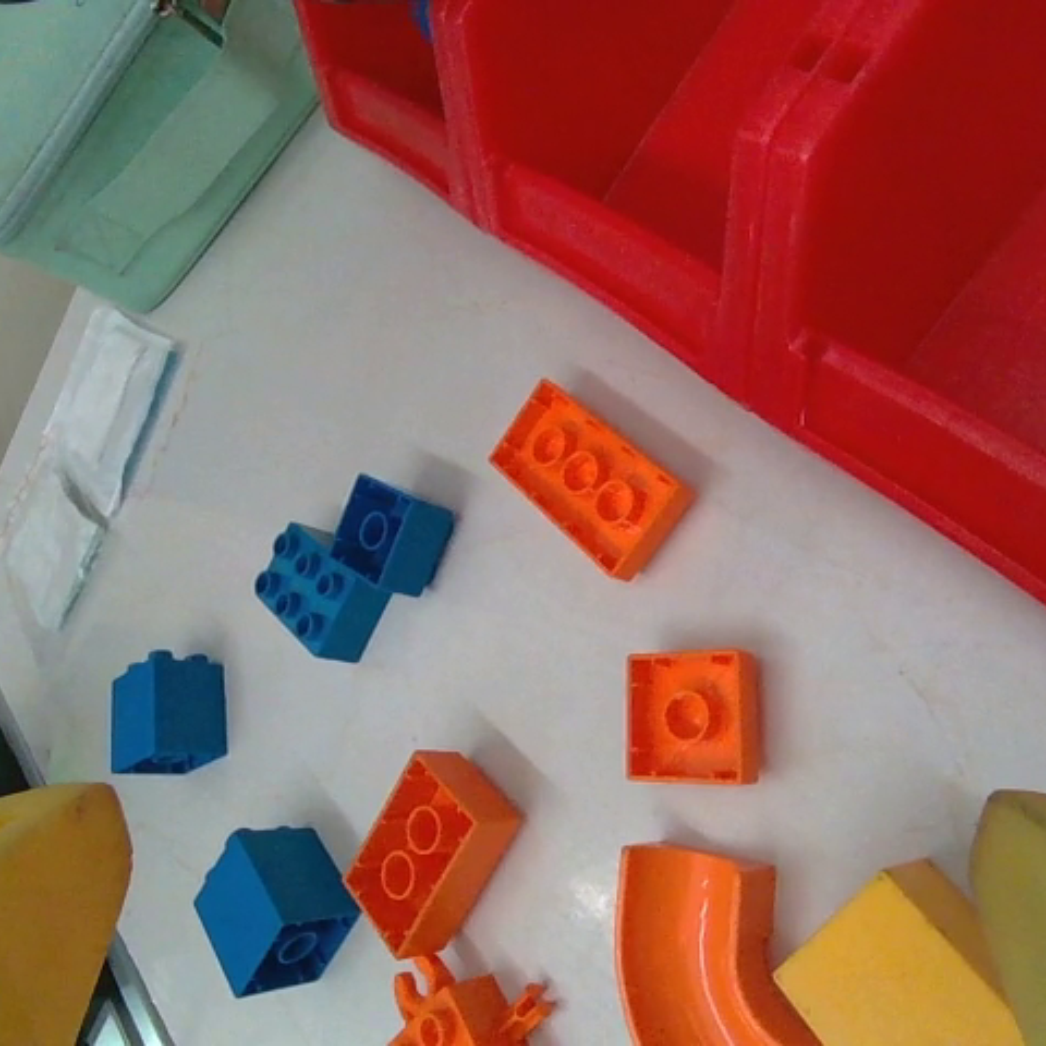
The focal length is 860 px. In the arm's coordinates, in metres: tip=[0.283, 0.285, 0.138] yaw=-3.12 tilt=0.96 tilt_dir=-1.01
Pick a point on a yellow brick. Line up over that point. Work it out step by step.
Yellow brick: pixel (903, 959)
Going straight down, the gripper lands at: (884, 815)
Error right in the image ≈ 0.009 m
Error up in the image ≈ -0.025 m
Image right, in the arm's axes = (cos(yaw), sin(yaw)) = (cos(-3.12), sin(-3.12)) = (-1.000, -0.022)
Image up, in the arm's axes = (-sin(yaw), cos(yaw)) = (0.022, -1.000)
Move = error right × image right + error up × image up = 0.009 × (-1.000, -0.022) + (-0.025) × (0.022, -1.000) = (-0.010, 0.025) m
New position = tip + move = (0.283, 0.285) + (-0.010, 0.025) = (0.273, 0.310) m
Distance to move = √((-0.010)² + 0.025²) = 0.027 m
Lined up before the move (within 0.02 m)? 0.027 ≥ 0.02, so no
